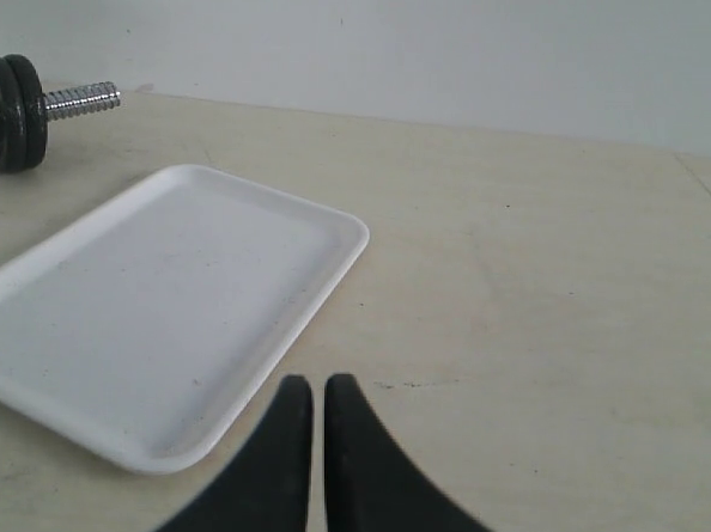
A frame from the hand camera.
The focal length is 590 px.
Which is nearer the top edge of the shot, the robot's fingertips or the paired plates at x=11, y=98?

The paired plates at x=11, y=98.

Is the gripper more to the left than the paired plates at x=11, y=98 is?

No.

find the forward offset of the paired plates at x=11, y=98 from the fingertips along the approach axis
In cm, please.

36.5 cm.

